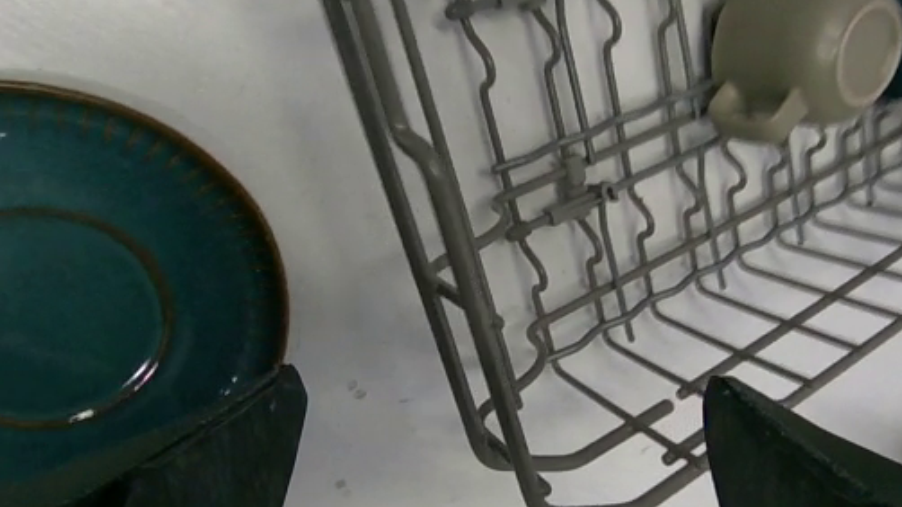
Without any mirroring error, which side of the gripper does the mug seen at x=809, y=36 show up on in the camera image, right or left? Right.
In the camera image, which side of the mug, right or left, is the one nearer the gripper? Left.
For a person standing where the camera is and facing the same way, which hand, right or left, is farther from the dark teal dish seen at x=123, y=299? Right.
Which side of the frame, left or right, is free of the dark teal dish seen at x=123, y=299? Right.
